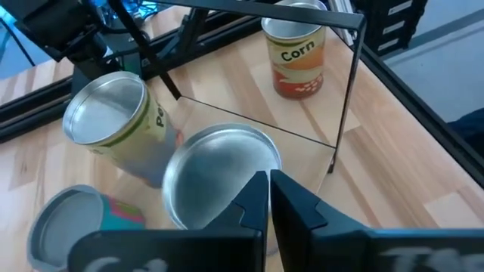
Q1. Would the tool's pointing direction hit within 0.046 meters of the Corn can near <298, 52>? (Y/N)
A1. N

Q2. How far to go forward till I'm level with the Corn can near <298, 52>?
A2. 14.6 centimeters

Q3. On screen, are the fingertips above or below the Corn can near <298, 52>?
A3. below

